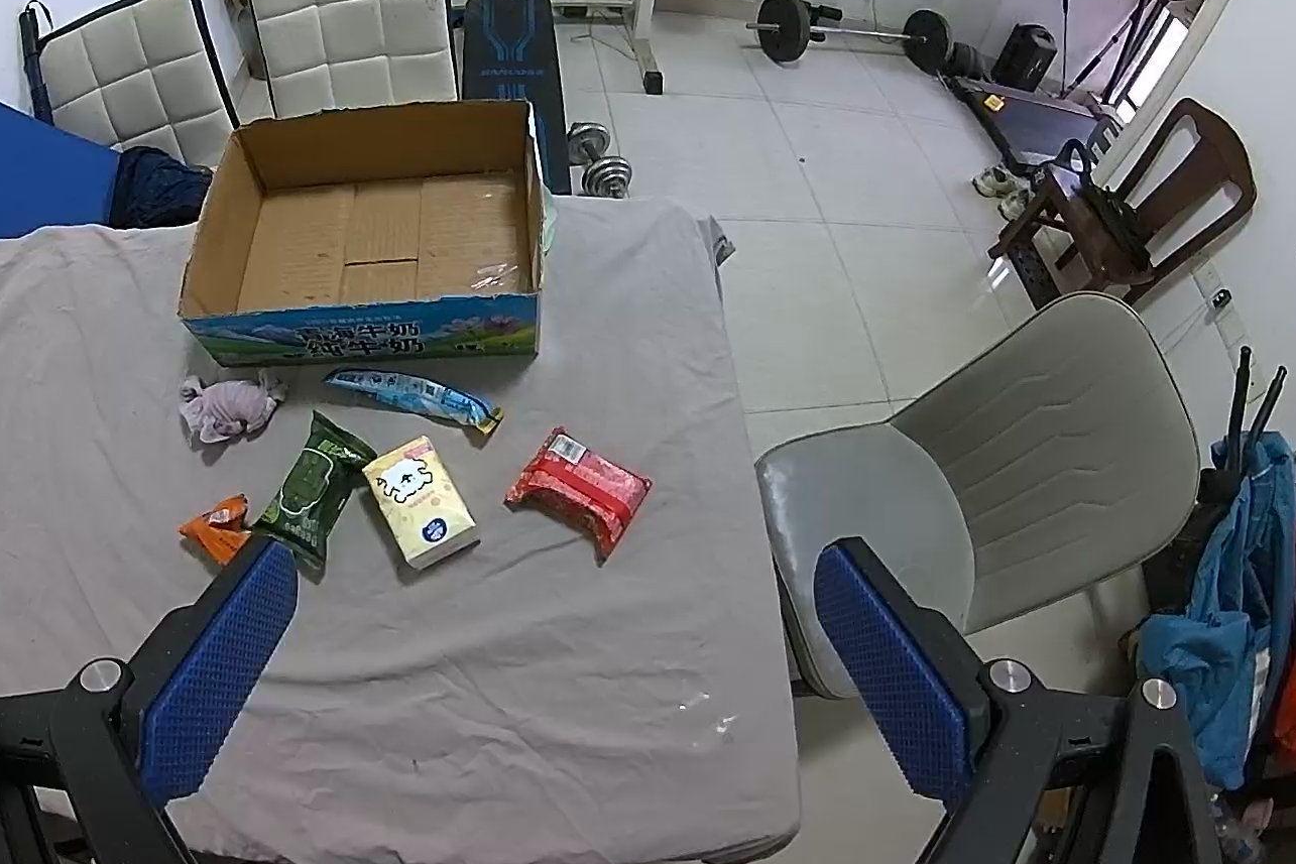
- Is the cream tissue pack at (421, 501)'s pixel x-coordinate less than half the image width?
- yes
- Copying the photo's arrangement of the green packet at (307, 491) and the grey chair at (1014, 464) onto a shelf, which side would the grey chair at (1014, 464) occupy, right or left?
- right
- If the image were spun half a turn in its own plane, would the orange packet at (215, 528) lie to the right or left of the red packet at (577, 491)?
- right
- Suppose a radar at the camera lens pinged once. Would the echo off the green packet at (307, 491) arrive after the echo off the grey chair at (1014, 464)?
- no
- Starting at the middle of the photo, does the path to the green packet at (307, 491) head away from or towards the left border?
- towards
